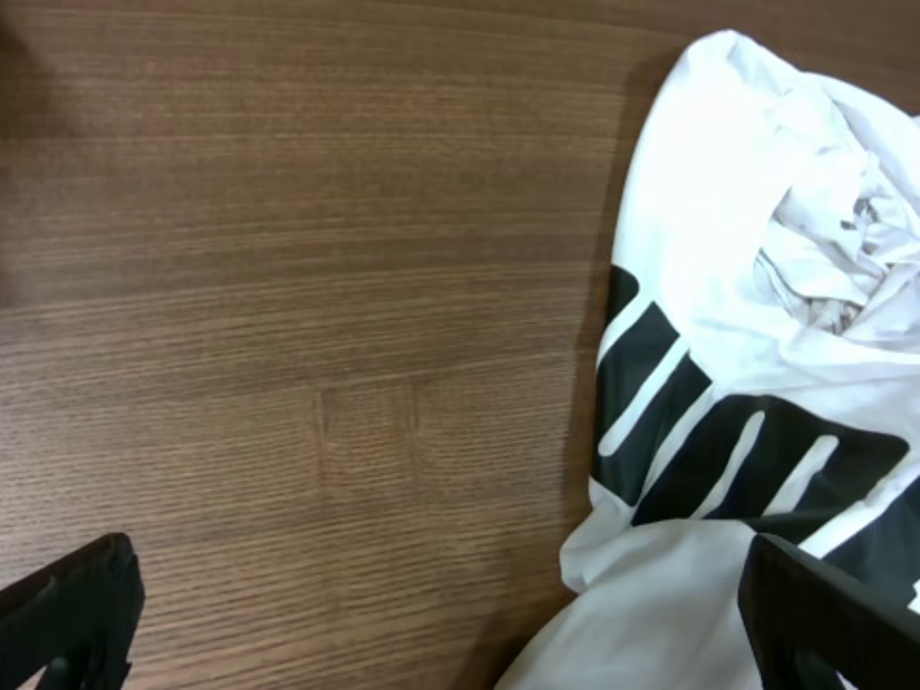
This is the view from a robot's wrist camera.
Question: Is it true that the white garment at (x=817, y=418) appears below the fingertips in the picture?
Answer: No.

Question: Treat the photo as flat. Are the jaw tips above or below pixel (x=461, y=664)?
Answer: The jaw tips appear above pixel (x=461, y=664) in the photo.

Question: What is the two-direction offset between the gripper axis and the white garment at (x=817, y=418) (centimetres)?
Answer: Aligning the claw with the white garment at (x=817, y=418) in the end effector's frame takes 15.3 cm right and 6.6 cm down.

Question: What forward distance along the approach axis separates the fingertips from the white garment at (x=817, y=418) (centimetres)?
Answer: About 14.4 cm, forward only.

